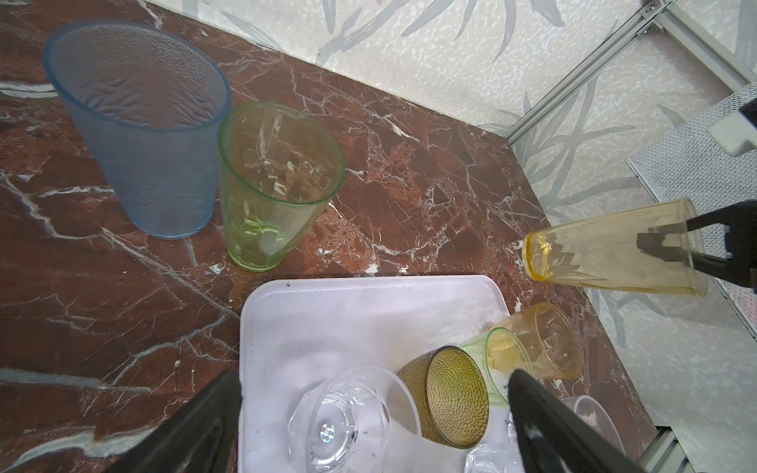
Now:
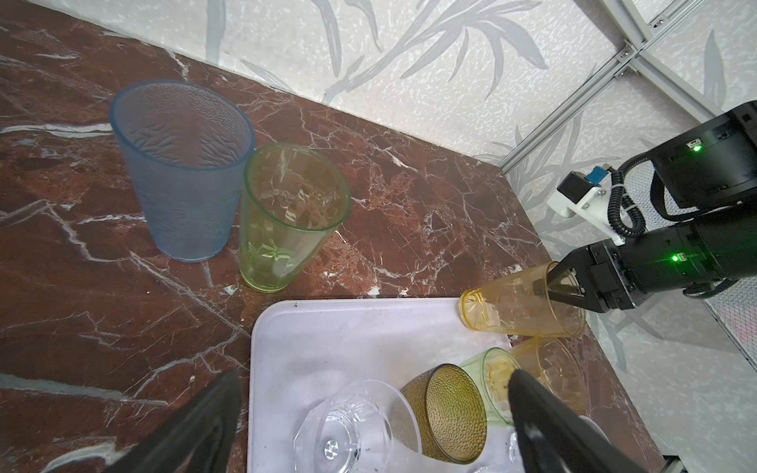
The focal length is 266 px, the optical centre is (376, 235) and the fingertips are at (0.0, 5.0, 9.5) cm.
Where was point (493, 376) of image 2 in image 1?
[494, 354]
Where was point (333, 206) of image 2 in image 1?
[326, 176]
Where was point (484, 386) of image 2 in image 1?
[486, 368]
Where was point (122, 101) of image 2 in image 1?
[60, 44]
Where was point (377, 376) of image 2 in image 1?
[375, 358]
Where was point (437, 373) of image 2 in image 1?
[438, 356]
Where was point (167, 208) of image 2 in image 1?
[133, 178]
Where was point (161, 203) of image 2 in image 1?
[125, 172]
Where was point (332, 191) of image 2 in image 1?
[325, 160]
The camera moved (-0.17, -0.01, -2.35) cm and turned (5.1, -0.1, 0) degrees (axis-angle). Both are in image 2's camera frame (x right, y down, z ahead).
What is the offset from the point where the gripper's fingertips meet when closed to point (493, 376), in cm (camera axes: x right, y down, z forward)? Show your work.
Same point in image 1: (494, 354)
Lens distortion: small, but non-square pixels can throw off triangulation
Depth ~ 30.5 cm
Right of the camera ~ 13.5 cm
Down from the camera ~ 15.2 cm
Offset = (right, down, depth) - fingertips = (13.5, 15.2, 30.5) - (0.0, 5.0, 9.5) = (13.5, 10.2, 21.0) cm
Would closing now pinch that exact spot? no
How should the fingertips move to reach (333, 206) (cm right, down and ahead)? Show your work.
Same point in image 1: (326, 176)
Lens distortion: small
With the camera's turn undone = (326, 176) rotated by (-5.1, 0.1, 0) degrees = (327, 200)
Parallax in x = 327 - 333 = -6 px, too small to triangulate
Depth ~ 23.6 cm
Right of the camera ~ -3.8 cm
Down from the camera ~ -2.4 cm
Offset = (right, down, depth) - fingertips = (-3.8, -2.4, 23.6) - (0.0, 5.0, 9.5) = (-3.8, -7.4, 14.1) cm
Would closing now pinch that exact spot? no
